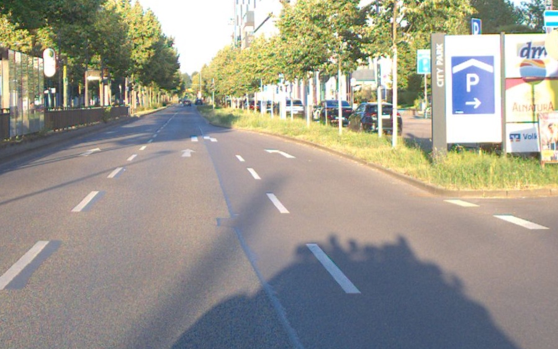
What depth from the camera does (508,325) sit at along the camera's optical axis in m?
7.23

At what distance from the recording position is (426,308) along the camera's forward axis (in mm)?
7643

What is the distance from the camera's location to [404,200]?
15.8 m

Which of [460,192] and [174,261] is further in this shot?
[460,192]

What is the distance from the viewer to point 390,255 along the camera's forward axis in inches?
408

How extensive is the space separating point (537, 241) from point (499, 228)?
117cm

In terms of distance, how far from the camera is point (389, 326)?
7.15 m

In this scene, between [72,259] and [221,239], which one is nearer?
[72,259]

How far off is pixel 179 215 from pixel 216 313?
20.0 feet

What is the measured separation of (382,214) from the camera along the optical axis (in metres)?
13.7

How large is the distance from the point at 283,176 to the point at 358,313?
1304 centimetres

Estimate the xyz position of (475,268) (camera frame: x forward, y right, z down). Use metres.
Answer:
(9.49, 1.79, 0.81)

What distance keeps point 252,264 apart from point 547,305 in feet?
9.41

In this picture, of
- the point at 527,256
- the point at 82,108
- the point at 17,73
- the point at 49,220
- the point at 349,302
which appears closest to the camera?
the point at 349,302

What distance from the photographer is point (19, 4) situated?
2674cm

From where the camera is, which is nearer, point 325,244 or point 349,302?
point 349,302

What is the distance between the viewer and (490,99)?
2218 cm

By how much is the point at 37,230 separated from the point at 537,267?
558cm

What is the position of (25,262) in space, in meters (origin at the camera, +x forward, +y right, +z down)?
(9.32, -2.38, 0.79)

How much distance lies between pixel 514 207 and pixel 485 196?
209 cm

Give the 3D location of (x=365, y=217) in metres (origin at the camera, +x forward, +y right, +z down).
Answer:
(13.49, 1.13, 0.53)

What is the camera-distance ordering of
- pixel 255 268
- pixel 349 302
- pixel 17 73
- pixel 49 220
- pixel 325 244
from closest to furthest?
pixel 349 302
pixel 255 268
pixel 325 244
pixel 49 220
pixel 17 73

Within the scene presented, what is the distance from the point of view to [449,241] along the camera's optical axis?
11.2 metres
